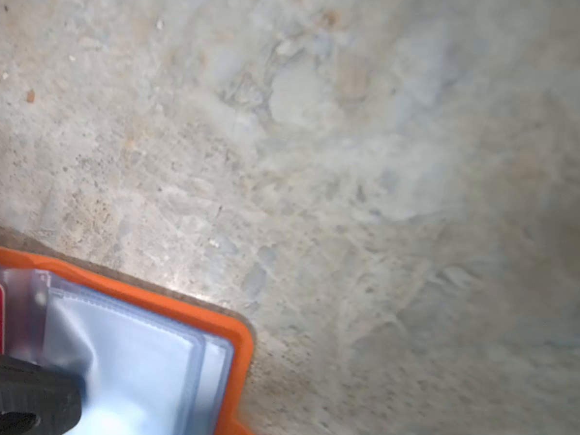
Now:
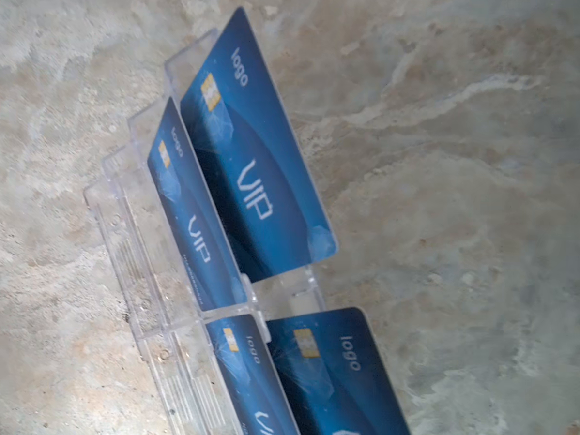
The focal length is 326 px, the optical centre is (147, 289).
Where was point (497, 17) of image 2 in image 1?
out of view
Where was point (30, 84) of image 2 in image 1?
out of view
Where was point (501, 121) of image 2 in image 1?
out of view
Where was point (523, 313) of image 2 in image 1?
out of view
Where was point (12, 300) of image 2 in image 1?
out of view
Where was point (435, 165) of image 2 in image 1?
out of view
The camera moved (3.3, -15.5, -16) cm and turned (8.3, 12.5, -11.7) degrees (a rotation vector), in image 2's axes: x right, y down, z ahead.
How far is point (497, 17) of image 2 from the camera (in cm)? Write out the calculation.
Match in image 1: out of view, so can't triangulate
Depth by eye: about 18.0 cm
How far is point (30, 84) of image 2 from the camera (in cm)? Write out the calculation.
Match in image 1: out of view, so can't triangulate
Depth by eye: about 25.5 cm
